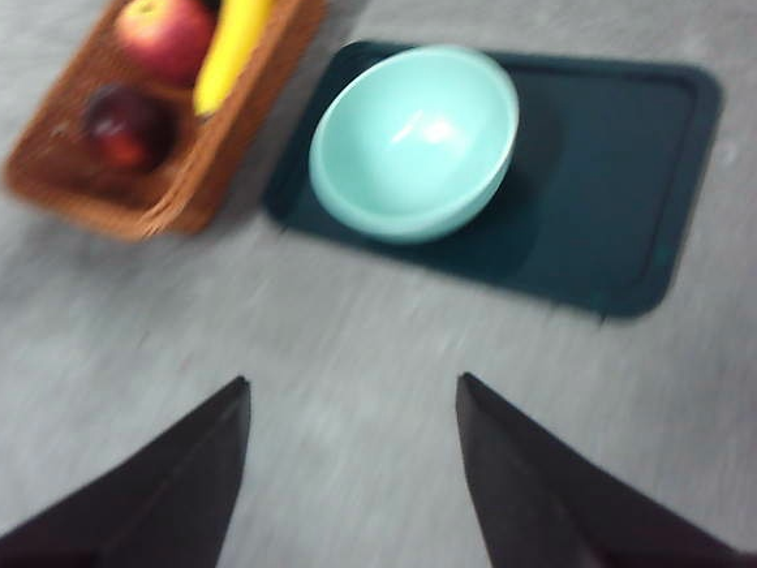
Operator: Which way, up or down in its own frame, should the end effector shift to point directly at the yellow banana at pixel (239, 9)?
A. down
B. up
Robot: B
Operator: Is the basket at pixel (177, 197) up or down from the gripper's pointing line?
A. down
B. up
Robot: A
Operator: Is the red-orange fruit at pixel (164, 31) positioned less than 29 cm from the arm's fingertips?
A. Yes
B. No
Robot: B
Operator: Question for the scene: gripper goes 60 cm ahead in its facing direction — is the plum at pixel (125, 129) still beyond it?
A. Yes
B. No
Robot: B
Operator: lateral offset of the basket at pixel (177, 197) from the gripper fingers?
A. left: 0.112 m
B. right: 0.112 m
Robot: A
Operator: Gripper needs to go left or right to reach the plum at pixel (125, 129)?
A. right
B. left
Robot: B
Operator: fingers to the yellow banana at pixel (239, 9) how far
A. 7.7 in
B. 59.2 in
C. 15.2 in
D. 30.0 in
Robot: C
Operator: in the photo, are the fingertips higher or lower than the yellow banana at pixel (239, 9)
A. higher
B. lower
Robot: B
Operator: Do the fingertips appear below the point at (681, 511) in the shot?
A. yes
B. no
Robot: B
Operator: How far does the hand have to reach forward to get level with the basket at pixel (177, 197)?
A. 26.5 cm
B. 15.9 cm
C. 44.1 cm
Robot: A
